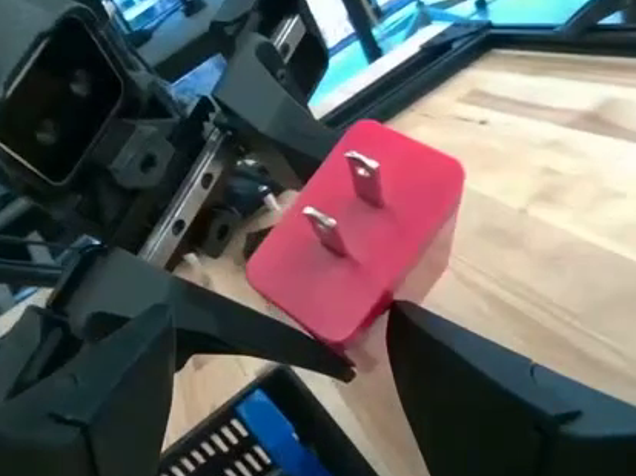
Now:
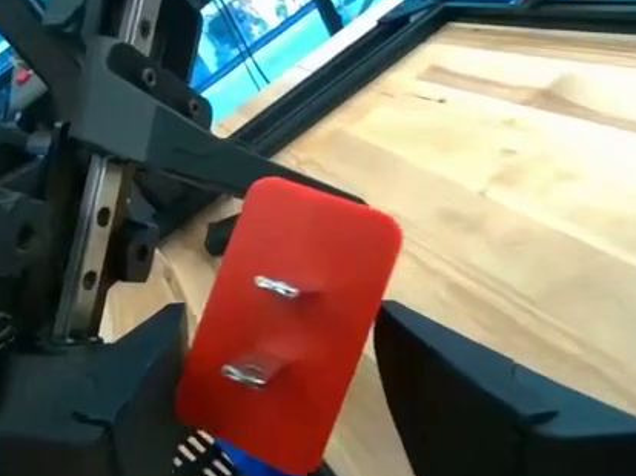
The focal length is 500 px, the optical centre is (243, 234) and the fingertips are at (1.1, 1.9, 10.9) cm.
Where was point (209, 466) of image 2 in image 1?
[240, 458]
